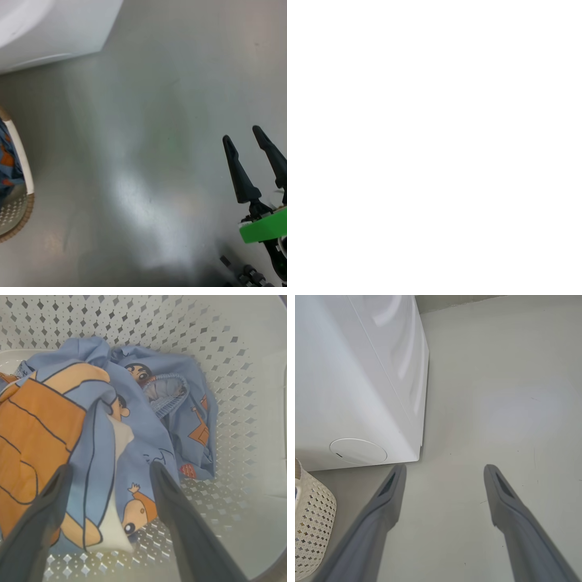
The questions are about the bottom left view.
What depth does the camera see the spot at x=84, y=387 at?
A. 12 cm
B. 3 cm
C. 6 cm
A.

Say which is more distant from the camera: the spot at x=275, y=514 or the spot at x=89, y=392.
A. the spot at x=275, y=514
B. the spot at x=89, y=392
A.

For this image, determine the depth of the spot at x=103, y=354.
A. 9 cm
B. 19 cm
B.

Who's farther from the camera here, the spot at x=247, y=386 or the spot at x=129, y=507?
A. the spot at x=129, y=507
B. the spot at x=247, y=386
B.

